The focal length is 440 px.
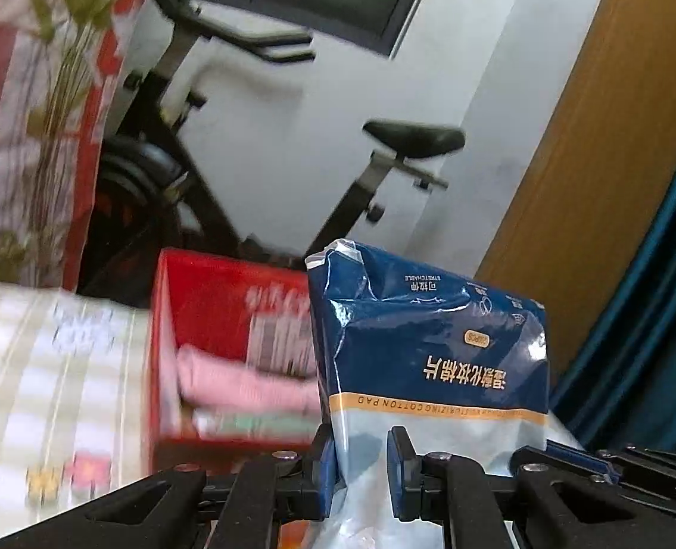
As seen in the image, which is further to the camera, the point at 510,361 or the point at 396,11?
the point at 396,11

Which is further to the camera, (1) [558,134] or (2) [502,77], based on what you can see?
(2) [502,77]

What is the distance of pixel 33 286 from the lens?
76.1cm

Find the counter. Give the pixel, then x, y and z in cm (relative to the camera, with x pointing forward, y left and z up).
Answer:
(11,404), at (31.0, 30.0, -10.5)

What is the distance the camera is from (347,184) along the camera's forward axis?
1.37 metres

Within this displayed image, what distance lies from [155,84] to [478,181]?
2.775ft

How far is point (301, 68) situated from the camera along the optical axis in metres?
1.23

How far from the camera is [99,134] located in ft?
2.85

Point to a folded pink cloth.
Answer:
[243, 386]

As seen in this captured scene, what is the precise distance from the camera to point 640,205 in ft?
2.52

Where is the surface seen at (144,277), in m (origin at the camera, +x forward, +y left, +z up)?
(1.132, 0.527, 0.002)

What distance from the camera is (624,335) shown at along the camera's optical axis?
2.780ft

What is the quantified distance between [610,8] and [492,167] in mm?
503

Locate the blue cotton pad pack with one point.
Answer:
(427, 361)

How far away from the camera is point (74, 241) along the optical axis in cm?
91.1

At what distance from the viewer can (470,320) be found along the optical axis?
0.542ft

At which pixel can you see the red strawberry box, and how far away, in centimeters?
[225, 337], 45.2 centimeters

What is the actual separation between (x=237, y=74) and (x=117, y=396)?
43.98 inches

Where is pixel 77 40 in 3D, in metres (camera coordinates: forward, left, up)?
(0.618, 0.467, 0.437)

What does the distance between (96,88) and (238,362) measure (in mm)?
698

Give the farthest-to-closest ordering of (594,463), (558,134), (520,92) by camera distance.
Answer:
(520,92) > (558,134) > (594,463)
